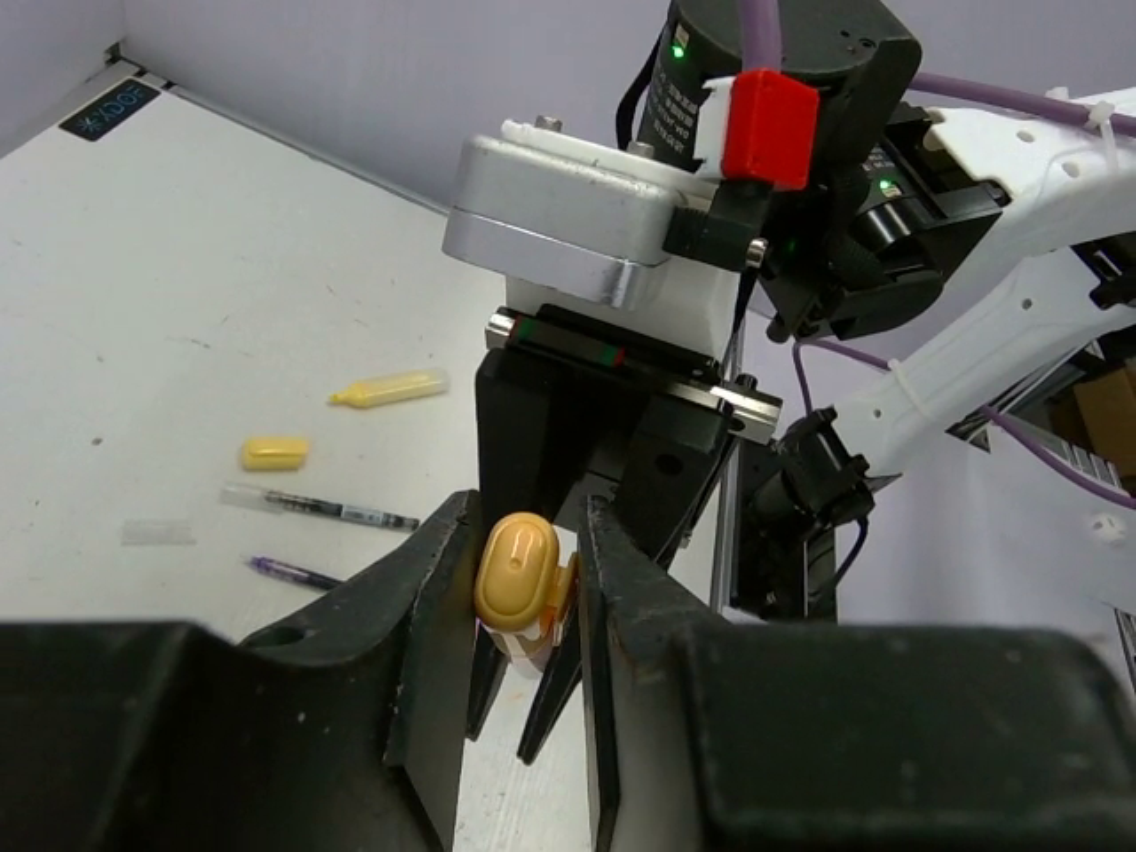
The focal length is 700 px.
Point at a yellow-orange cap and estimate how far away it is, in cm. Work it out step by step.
Pixel: (522, 551)
Edges: (502, 631), (531, 514)
Size in pixels = √((531 − 502)² + (631 − 514)²) = 121 px
Actual size ≈ 2.2 cm
Depth = focal length × actual size / size in pixels = 700 × 2.2 / 121 = 12.7 cm
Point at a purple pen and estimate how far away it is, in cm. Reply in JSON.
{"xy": [267, 567], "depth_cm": 47.3}
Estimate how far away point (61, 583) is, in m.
0.427
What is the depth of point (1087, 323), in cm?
40.4
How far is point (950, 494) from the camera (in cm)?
79.0
